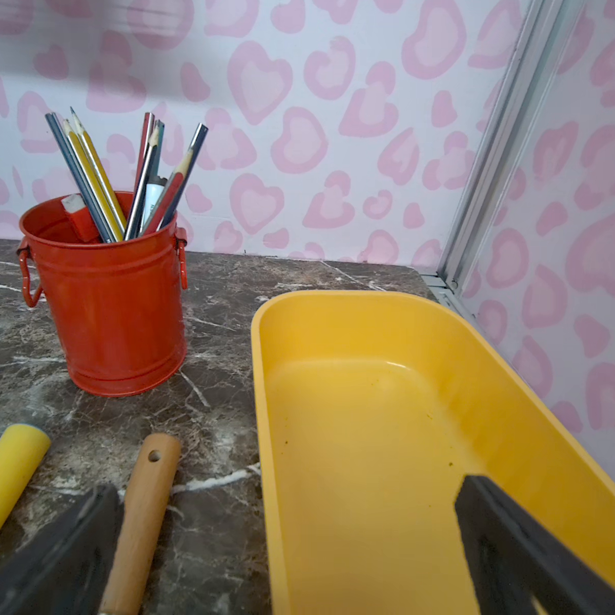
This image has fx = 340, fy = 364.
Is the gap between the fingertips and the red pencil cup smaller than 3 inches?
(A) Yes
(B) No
B
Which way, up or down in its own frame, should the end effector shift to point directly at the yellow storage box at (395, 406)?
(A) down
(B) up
A
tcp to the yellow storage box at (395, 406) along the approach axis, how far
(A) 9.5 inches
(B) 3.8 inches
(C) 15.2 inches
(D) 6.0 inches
D
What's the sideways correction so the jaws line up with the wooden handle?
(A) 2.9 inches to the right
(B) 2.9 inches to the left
B
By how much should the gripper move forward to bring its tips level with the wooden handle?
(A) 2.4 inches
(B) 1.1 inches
A
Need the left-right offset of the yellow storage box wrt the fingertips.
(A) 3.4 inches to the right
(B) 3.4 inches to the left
A
